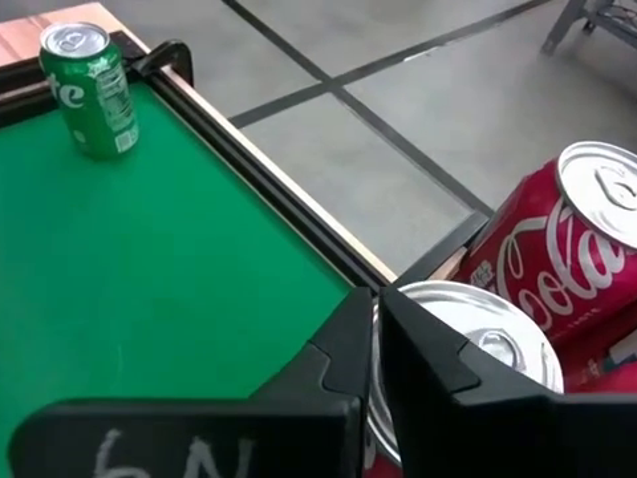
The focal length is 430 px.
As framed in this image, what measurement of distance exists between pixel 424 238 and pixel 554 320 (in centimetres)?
138.2

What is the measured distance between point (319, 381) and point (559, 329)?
0.519 feet

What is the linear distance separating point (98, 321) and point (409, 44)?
226.9 cm

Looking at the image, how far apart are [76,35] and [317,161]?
1300 millimetres

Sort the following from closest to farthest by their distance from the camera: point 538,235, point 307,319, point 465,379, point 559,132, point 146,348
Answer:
point 465,379, point 538,235, point 146,348, point 307,319, point 559,132

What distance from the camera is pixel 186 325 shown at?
15.01 inches

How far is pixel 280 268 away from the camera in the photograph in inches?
16.78

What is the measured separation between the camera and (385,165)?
1705mm

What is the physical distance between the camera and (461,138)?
1871 mm

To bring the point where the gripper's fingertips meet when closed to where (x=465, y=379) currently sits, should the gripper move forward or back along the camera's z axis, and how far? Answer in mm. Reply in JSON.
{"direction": "back", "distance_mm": 47}

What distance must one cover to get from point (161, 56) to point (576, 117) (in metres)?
2.188

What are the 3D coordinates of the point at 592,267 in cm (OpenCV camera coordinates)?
(10.0, 1.0, 15.1)

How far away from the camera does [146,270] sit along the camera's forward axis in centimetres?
40.5

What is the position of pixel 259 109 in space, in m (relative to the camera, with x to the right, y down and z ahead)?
(-0.240, -0.532, 1.781)

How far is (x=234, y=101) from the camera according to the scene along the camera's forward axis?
1.784m

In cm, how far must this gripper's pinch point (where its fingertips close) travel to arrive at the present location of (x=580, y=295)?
9.9

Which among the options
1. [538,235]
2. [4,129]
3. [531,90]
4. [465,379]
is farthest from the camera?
[531,90]

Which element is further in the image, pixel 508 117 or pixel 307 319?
pixel 508 117

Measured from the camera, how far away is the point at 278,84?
6.193 ft

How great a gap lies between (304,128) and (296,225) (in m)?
1.380

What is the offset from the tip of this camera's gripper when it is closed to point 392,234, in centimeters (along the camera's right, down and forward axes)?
(24.6, -3.4, 141.3)

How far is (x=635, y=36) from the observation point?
214.9cm

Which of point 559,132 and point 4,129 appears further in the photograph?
point 559,132

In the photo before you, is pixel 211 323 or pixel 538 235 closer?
pixel 538 235

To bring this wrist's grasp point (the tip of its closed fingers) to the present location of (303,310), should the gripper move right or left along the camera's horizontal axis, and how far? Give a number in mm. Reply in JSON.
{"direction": "left", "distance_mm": 30}

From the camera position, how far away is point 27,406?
0.329m

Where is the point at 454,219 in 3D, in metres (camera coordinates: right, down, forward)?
(0.513, -0.073, 1.599)
